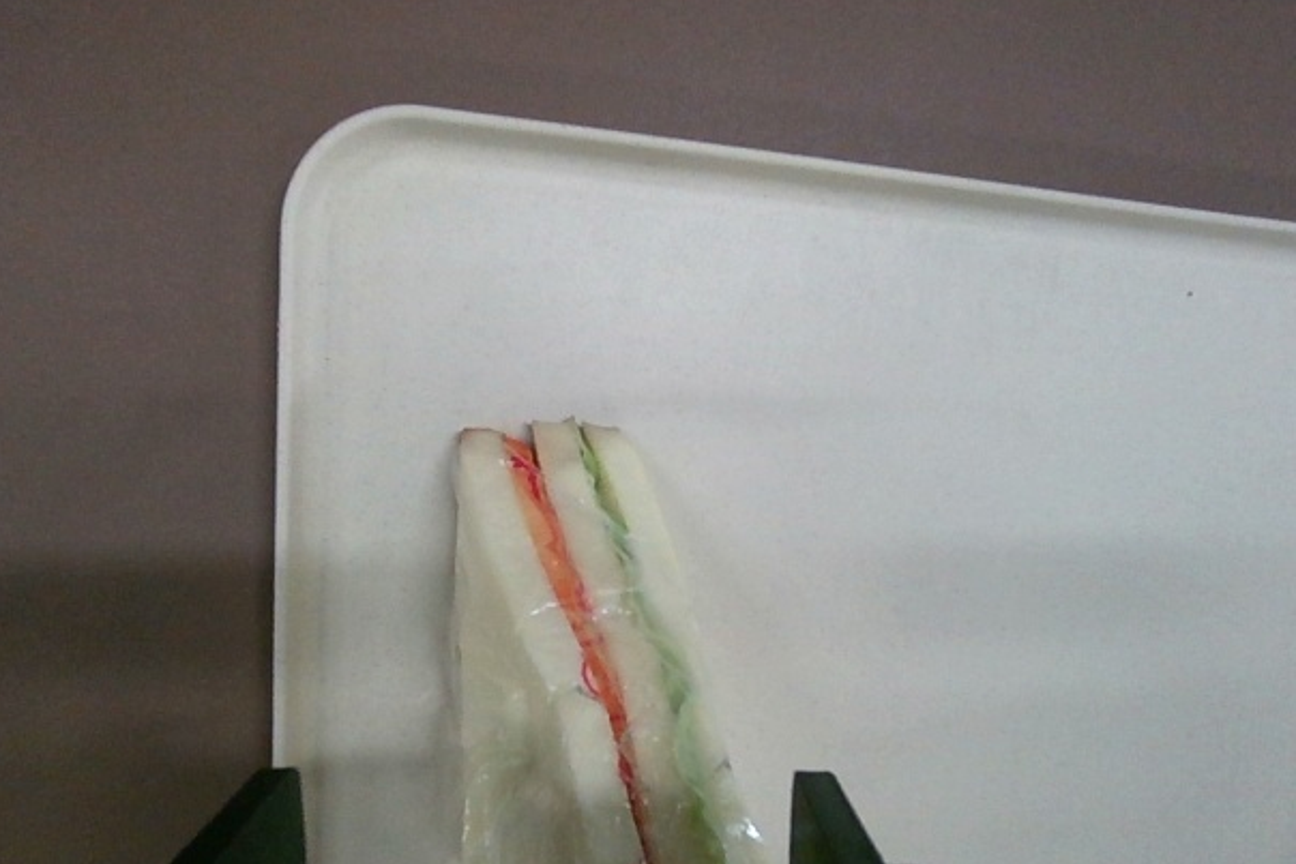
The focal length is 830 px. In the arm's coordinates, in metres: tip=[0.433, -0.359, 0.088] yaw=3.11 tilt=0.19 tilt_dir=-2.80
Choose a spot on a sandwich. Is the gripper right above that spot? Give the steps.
Sandwich: pixel (586, 699)
Spot straight below the gripper: (543, 749)
Error right in the picture ≈ 0.010 m
Error up in the picture ≈ 0.010 m
Picture right, in the arm's axes = (cos(yaw), sin(yaw)) = (cos(3.11), sin(3.11)) = (-1.000, 0.032)
Picture up, in the arm's axes = (-sin(yaw), cos(yaw)) = (-0.032, -1.000)
Move = error right × picture right + error up × picture up = 0.010 × (-1.000, 0.032) + 0.010 × (-0.032, -1.000) = (-0.010, -0.010) m
Goal = tip + move = (0.433, -0.359) + (-0.010, -0.010) = (0.423, -0.369) m
Length of the move = √((-0.010)² + (-0.010)²) = 0.014 m
Lined up (within 0.02 m)? 0.014 < 0.02, so yes
